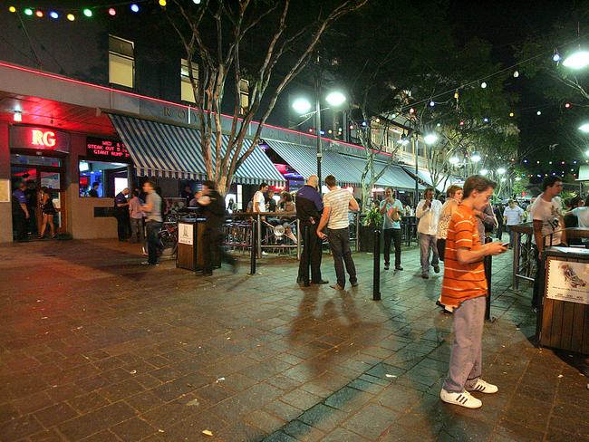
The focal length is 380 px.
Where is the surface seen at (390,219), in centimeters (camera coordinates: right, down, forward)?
(233, -3, 927)

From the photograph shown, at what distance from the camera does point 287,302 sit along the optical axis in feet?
19.7

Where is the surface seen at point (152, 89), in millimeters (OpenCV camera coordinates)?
(-5186, -4821, 13891)

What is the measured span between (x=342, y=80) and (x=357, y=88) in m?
1.07

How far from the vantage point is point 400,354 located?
4039 millimetres

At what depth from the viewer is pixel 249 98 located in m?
16.7

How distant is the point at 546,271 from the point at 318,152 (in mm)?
10220

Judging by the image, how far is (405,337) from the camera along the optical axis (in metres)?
4.54

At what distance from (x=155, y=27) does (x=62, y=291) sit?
10.2 meters

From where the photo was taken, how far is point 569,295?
3.93m

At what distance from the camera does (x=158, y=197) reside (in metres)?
8.54

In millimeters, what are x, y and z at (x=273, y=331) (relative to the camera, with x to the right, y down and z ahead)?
(-263, 1360, 4691)

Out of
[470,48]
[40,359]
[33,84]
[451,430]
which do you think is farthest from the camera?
[470,48]

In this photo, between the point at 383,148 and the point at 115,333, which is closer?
the point at 115,333

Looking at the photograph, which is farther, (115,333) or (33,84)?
(33,84)

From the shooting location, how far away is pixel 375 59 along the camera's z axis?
1603 cm

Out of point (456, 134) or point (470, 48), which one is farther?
point (456, 134)

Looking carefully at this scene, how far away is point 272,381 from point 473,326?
5.79ft

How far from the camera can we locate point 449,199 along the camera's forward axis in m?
6.57

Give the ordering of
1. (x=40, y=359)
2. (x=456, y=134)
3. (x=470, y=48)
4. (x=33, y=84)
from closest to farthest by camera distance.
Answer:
(x=40, y=359) → (x=33, y=84) → (x=470, y=48) → (x=456, y=134)

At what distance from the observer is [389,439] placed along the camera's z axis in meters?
2.58

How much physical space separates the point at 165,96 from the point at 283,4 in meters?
5.40

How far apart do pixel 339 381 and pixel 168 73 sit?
14.0m
